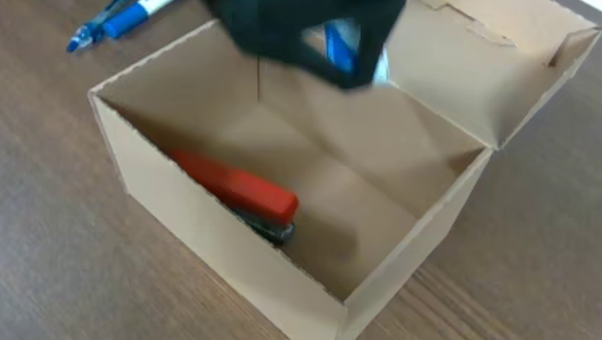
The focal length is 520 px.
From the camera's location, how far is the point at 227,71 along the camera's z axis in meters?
0.383

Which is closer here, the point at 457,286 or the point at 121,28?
the point at 457,286

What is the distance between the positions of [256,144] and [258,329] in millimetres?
150

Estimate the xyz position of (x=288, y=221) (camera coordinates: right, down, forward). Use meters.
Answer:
(-0.007, 0.034, 0.340)

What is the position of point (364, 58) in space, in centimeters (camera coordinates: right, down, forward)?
(2.8, -4.8, 22.8)

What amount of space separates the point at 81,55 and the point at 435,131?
0.316 metres

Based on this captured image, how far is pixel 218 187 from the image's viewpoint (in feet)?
1.134

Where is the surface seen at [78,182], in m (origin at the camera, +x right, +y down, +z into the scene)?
(-0.161, 0.010, 0.387)

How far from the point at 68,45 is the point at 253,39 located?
0.331 m

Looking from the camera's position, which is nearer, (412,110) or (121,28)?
(412,110)

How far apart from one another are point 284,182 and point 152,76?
12.3 centimetres

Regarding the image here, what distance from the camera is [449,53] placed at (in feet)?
1.198

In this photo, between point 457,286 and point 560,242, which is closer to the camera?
point 457,286

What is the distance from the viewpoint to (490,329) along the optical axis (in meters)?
0.333

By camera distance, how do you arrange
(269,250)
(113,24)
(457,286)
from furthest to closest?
(113,24) → (457,286) → (269,250)

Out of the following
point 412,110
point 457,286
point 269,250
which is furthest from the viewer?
point 457,286

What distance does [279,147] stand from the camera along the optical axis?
0.416m

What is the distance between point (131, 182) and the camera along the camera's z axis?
36.4cm

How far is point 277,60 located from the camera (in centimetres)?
21.2

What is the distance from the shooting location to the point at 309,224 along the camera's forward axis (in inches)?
14.74

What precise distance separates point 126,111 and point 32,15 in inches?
9.33

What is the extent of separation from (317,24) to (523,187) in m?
0.282

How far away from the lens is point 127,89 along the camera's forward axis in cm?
31.8
